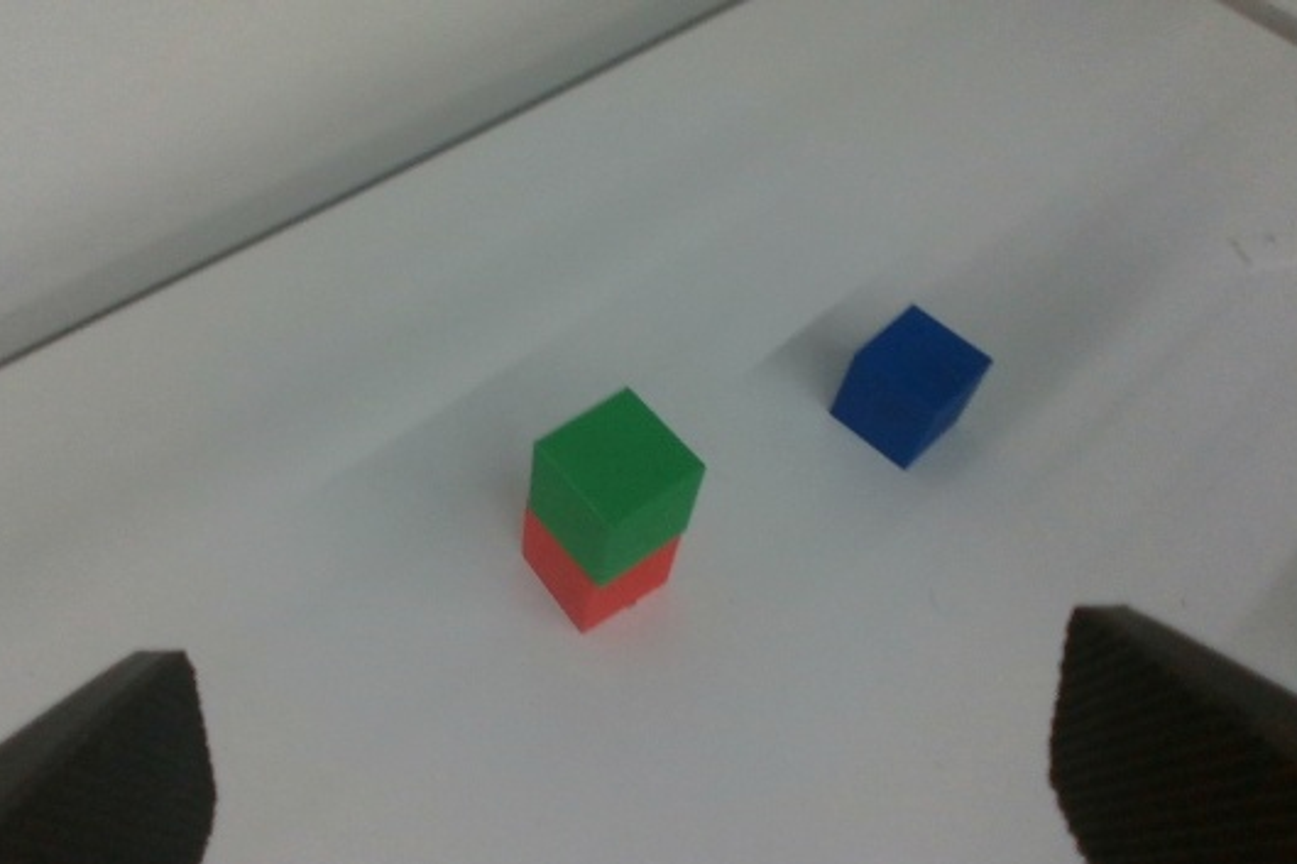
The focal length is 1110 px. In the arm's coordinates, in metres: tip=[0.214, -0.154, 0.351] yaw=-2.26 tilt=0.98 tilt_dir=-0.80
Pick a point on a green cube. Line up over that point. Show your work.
Green cube: pixel (615, 468)
Going straight down, the gripper lands: below the picture
Offset right in the picture ≈ 0.047 m
Offset up in the picture ≈ 0.198 m
Picture right, in the arm's axes = (cos(yaw), sin(yaw)) = (cos(-2.26), sin(-2.26)) = (-0.636, -0.772)
Picture up, in the arm's axes = (-sin(yaw), cos(yaw)) = (0.772, -0.636)
Move = offset right * picture right + offset up * picture up = 0.047 * (-0.636, -0.772) + 0.198 * (0.772, -0.636) = (0.123, -0.162) m
Goal = tip + move = (0.214, -0.154) + (0.123, -0.162) = (0.337, -0.316) m
Length of the move = sqrt(0.123^2 + (-0.162)^2) = 0.203 m
Lined up before the move (within 0.02 m)? 0.203 >= 0.02, so no
